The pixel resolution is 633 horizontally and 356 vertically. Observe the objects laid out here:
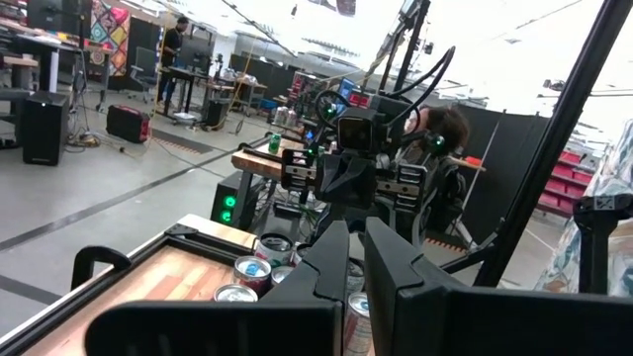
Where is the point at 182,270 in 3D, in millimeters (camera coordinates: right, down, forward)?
(-297, 196, 696)

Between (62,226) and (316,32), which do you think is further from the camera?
(316,32)

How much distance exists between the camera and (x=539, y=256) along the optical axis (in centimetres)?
395.4

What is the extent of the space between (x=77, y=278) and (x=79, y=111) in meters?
4.866

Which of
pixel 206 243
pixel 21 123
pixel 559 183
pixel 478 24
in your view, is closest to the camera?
pixel 206 243

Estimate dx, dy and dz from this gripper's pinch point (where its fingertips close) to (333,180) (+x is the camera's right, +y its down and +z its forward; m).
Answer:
(0.007, -0.019, 0.259)

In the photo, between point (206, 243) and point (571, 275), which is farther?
point (571, 275)

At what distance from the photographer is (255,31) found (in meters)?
5.206

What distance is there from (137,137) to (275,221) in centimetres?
254.1

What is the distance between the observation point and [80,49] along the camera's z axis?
3792 millimetres

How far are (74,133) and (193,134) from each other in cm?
184.5

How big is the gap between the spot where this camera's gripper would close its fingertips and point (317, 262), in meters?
0.038

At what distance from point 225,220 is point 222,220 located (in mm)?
23

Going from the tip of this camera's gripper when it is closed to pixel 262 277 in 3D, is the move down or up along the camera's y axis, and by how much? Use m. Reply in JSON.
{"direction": "down", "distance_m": 0.116}

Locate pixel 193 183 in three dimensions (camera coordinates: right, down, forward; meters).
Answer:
(-1.379, 0.030, 3.523)

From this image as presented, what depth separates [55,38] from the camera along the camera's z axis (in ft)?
11.980

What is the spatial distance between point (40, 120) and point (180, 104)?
2.838 m

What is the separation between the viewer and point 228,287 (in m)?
0.425

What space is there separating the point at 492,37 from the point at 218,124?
4401 millimetres

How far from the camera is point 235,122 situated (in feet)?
19.528

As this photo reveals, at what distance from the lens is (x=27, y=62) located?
302.3 centimetres

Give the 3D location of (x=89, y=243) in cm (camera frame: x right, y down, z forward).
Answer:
(-149.4, 41.1, 206.9)

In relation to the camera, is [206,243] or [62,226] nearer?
[206,243]

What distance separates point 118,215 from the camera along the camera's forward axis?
2.493m

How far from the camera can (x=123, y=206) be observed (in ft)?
8.673

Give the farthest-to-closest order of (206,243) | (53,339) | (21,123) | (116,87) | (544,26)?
(116,87) → (544,26) → (21,123) → (206,243) → (53,339)

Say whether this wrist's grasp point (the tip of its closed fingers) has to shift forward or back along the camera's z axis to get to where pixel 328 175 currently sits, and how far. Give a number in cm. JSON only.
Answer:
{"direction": "forward", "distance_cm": 25.7}
